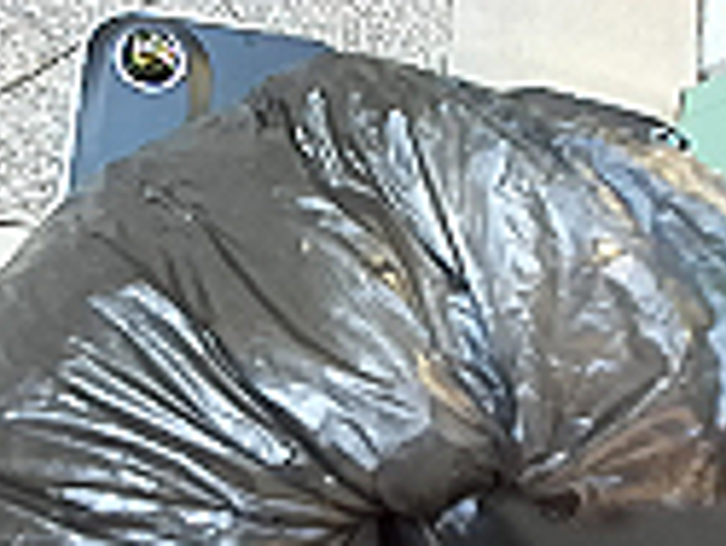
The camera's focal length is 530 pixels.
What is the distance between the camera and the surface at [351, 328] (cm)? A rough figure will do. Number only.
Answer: 12
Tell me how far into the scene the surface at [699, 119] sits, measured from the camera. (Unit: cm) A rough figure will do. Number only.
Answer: 109
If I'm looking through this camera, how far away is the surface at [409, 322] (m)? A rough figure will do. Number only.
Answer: 0.12
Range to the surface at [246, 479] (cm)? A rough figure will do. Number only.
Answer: 12
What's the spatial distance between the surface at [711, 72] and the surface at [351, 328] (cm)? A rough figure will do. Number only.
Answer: 129
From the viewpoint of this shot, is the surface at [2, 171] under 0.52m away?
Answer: no
